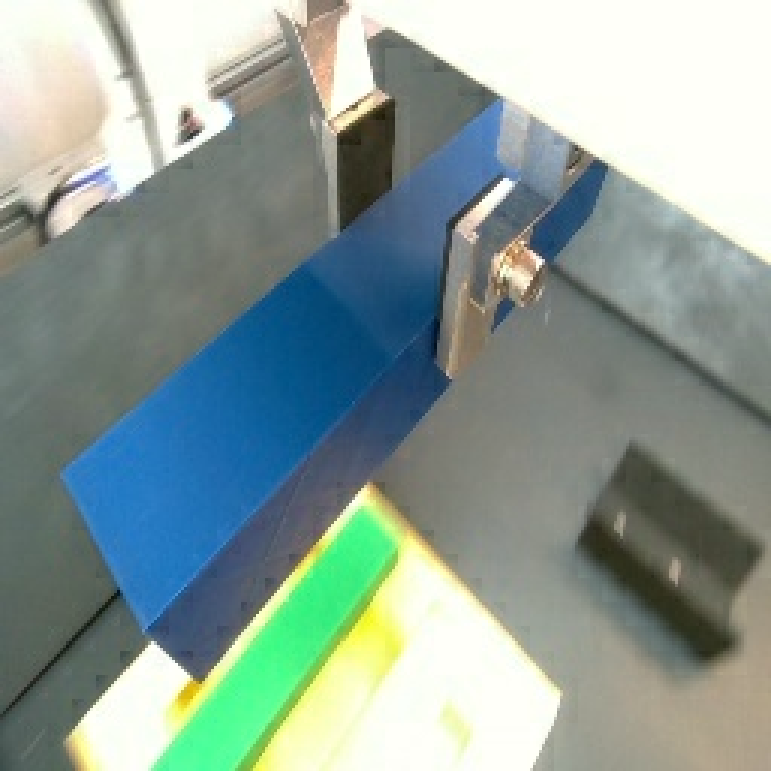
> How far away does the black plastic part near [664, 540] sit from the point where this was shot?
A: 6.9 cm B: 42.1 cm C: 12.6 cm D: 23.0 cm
B
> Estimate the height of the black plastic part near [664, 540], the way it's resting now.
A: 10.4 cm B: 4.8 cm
B
